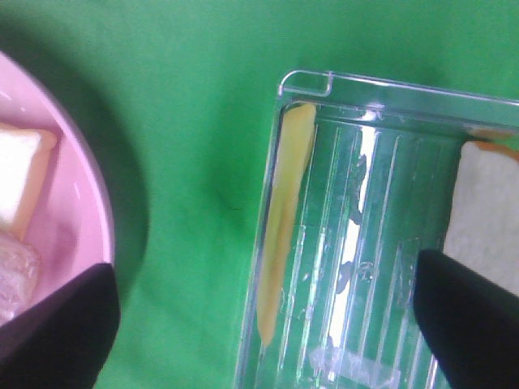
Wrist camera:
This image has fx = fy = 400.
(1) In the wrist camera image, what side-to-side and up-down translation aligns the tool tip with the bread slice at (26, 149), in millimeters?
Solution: Left by 104 mm, up by 19 mm.
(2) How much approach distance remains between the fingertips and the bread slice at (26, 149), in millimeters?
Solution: Approx. 79 mm.
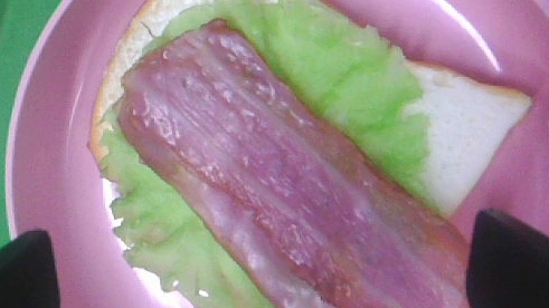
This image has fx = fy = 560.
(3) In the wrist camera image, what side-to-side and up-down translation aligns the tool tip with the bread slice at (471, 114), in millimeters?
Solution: Right by 71 mm, up by 9 mm.
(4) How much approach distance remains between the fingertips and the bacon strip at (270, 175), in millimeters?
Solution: Approx. 66 mm.
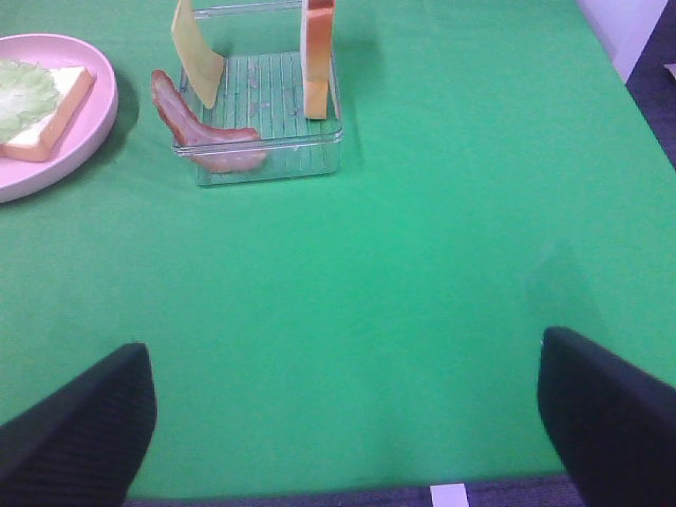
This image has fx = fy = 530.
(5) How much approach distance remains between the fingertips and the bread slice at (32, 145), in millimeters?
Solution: Approx. 341 mm.
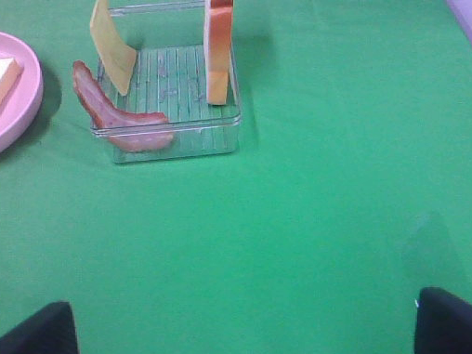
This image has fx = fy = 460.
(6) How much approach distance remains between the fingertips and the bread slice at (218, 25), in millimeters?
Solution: Approx. 337 mm.
